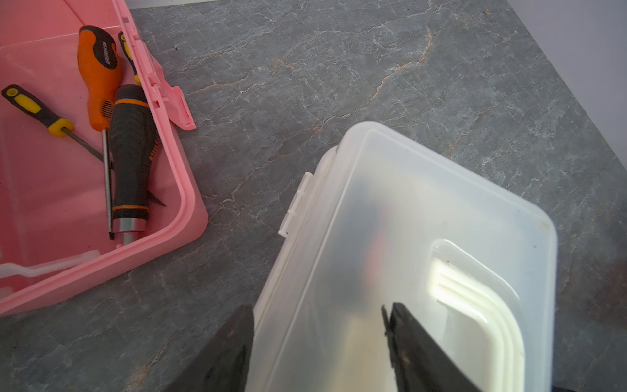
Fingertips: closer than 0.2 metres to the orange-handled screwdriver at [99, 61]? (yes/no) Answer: No.
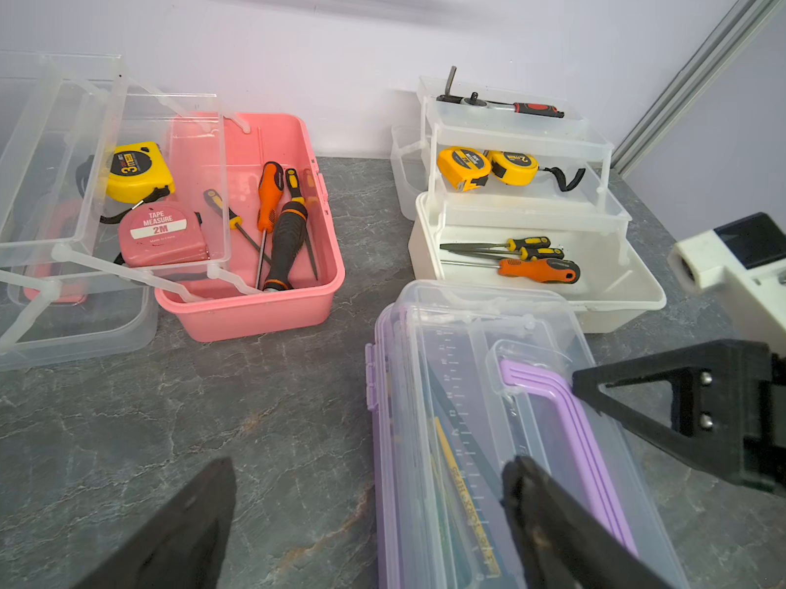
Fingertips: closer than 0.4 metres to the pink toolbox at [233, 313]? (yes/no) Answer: Yes.
